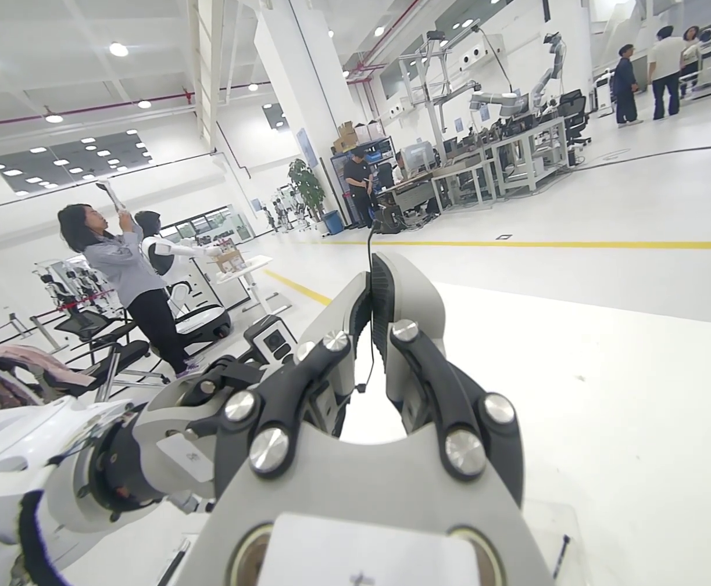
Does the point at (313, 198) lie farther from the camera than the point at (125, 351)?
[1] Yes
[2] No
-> 1
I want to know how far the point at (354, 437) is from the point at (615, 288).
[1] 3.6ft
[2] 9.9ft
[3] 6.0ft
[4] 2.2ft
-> 3
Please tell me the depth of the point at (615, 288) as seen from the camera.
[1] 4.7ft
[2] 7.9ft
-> 1
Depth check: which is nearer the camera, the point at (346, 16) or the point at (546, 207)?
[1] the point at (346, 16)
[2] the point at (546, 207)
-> 2
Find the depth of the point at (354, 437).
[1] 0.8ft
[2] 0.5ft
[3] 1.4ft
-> 3
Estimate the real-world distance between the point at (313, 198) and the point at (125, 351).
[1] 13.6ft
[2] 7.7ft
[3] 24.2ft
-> 1
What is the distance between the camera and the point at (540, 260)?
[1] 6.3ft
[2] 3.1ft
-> 1
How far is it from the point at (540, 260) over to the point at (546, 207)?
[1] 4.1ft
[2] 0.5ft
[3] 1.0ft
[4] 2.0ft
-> 1
